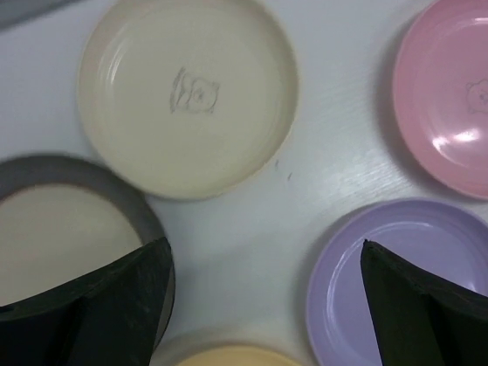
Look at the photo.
Q: Which is farther from the fingertips of the gripper in this image, the pink plate near (476, 74) or the small line-drawn bear emblem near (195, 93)?
A: The pink plate.
Q: The lavender plate near (439, 236): which way does the small line-drawn bear emblem have to move to get there, right or left?
A: Right.
Q: To be placed on the small line-drawn bear emblem, does the lavender plate near (439, 236) have to go down or up in the frame?
A: Up.
